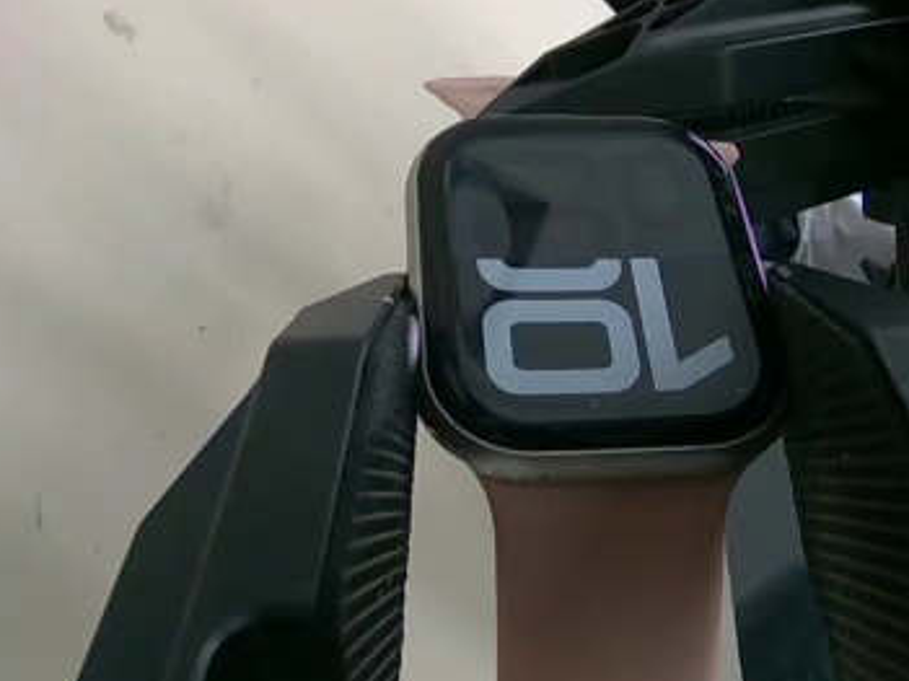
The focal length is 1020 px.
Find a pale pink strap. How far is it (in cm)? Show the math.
Location: (607, 565)
Opposite edges: (497, 652), (715, 649)
Span in the image = sqrt((715 - 497)^2 + (652 - 649)^2) = 218 px
Physical span ≈ 2.0 cm
Depth = focal length * physical span / span in the image = 1020 * 2.0 / 218 = 9.4 cm
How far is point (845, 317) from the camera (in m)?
0.084
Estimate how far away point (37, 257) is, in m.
0.199
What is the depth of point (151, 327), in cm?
21.1
